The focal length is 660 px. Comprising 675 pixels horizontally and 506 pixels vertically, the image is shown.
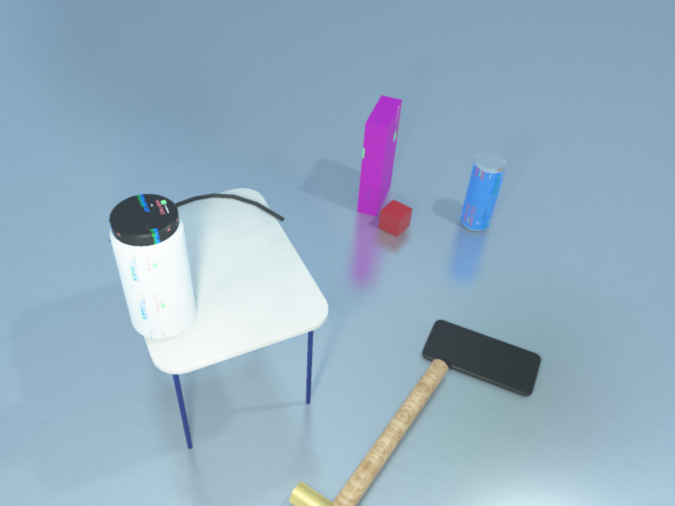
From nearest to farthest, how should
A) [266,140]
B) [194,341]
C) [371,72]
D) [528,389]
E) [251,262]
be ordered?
1. [194,341]
2. [251,262]
3. [528,389]
4. [266,140]
5. [371,72]

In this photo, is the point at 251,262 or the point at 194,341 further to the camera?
the point at 251,262

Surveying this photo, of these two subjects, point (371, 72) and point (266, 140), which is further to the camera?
point (371, 72)

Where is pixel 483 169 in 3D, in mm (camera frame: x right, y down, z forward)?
(236, -136, 1060)

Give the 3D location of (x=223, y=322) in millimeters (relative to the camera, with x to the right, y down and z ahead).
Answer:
(-126, 77, 724)

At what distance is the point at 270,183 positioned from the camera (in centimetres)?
121.6

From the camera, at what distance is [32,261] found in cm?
104.1

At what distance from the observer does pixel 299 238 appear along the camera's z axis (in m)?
1.113

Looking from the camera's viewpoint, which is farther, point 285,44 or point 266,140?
point 285,44

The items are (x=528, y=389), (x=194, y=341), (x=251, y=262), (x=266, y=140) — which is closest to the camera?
(x=194, y=341)

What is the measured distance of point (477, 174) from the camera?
1.071 meters

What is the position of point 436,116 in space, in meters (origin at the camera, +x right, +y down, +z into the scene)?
(0.213, -0.293, 1.410)

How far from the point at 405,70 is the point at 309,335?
95.4 centimetres

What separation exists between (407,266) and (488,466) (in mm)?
361

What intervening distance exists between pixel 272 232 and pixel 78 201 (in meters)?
0.492

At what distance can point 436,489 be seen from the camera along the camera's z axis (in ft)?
2.632

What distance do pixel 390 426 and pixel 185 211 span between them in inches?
15.06

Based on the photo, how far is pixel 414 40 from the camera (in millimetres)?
1664

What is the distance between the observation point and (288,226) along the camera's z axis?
113.3cm

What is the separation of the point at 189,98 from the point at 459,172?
599mm

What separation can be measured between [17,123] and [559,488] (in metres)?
1.178

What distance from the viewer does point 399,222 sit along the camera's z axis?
1.103 meters

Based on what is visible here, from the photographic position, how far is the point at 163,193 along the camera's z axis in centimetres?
117.9
